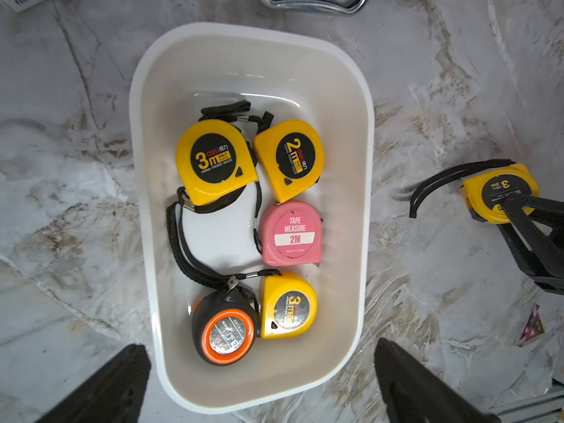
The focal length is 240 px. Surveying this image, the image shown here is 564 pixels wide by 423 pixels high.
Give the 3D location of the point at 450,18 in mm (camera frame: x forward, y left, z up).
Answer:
(281, -180, 195)

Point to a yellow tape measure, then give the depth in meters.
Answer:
(476, 192), 0.272 meters

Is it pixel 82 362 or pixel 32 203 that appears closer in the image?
pixel 32 203

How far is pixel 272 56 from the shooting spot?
163 mm

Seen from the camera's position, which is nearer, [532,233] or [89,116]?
[89,116]

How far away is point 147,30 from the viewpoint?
0.177m

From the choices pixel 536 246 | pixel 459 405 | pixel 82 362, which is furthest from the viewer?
pixel 536 246

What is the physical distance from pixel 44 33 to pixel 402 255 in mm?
383

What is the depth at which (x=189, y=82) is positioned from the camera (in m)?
0.185

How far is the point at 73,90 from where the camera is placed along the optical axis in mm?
163

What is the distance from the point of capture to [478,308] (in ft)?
1.224

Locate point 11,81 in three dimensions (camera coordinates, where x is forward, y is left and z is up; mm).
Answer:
(150, 186, 84)

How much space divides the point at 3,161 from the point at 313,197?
0.247 m

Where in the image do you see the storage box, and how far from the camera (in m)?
(365,146), 0.191 m

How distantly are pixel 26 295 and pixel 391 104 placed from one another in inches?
14.62

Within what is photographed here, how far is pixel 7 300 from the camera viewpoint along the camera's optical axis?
0.162 metres

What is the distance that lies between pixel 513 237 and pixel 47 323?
1.518 ft

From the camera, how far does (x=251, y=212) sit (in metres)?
0.224

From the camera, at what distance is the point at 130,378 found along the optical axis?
3.00 inches
